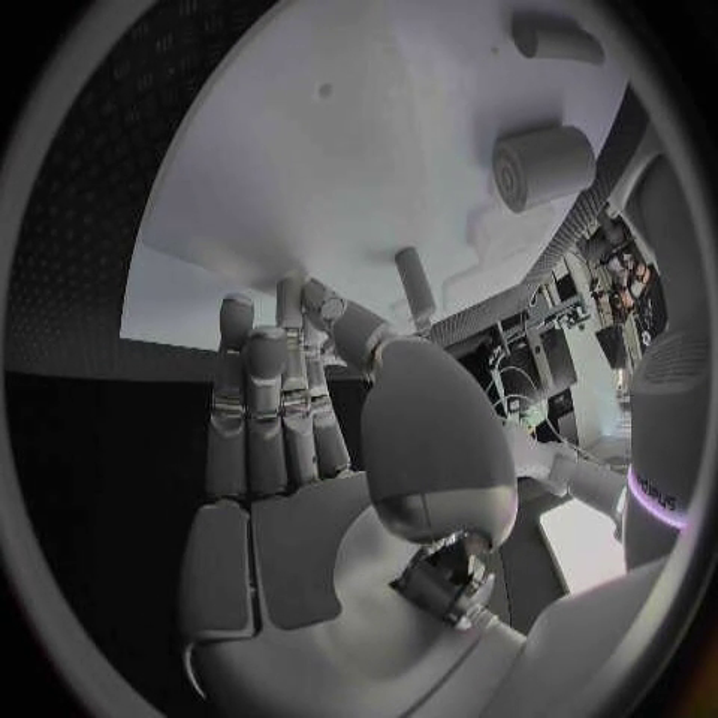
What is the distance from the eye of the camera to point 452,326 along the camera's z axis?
44.6 centimetres

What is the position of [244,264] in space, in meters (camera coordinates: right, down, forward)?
(-0.066, -0.046, 0.106)

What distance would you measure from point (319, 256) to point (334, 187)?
0.148 feet

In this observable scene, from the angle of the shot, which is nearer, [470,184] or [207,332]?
[470,184]

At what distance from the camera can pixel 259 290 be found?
0.132 metres

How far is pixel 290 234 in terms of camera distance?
3.97 inches

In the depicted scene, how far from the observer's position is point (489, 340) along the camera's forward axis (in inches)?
54.38

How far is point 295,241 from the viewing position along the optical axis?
0.107m

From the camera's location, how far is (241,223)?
8.2cm

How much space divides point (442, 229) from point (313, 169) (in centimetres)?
10.4

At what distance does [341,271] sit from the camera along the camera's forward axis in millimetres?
147

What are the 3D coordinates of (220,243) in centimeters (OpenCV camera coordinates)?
(-7.0, -4.8, 8.5)

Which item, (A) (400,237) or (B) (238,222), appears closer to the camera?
(B) (238,222)

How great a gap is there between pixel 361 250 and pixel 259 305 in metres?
0.086

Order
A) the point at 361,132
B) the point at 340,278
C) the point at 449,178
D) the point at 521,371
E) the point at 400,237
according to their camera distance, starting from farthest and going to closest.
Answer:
1. the point at 521,371
2. the point at 340,278
3. the point at 400,237
4. the point at 449,178
5. the point at 361,132

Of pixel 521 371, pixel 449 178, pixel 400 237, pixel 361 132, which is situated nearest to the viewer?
pixel 361 132

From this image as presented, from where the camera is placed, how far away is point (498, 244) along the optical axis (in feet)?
0.528

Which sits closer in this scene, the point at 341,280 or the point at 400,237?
the point at 400,237

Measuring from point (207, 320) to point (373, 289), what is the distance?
0.502ft

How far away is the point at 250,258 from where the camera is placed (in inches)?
4.10

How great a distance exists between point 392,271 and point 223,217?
13.4 centimetres

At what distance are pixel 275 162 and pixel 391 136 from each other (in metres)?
0.050

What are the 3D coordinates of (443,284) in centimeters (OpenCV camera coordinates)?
(10.6, -6.9, 21.8)
